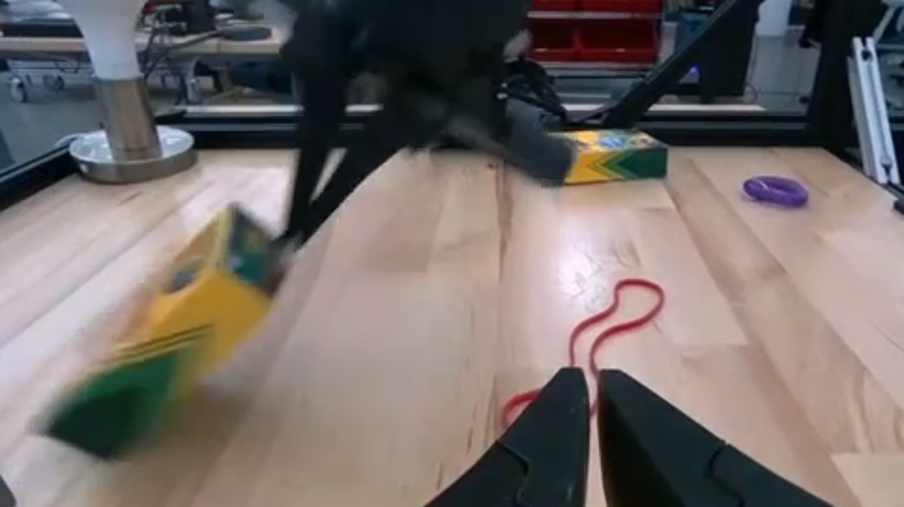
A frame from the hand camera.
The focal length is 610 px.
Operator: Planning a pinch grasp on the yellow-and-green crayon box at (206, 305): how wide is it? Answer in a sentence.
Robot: A gripper closing on the yellow-and-green crayon box at (206, 305) needs an opening of about 3.5 centimeters.
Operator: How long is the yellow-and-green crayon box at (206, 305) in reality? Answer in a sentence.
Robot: Judging from the image, the yellow-and-green crayon box at (206, 305) is about 10.4 centimeters long.
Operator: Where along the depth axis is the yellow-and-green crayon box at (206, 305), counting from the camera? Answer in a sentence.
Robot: The camera is separated from the yellow-and-green crayon box at (206, 305) by 22.6 centimeters.
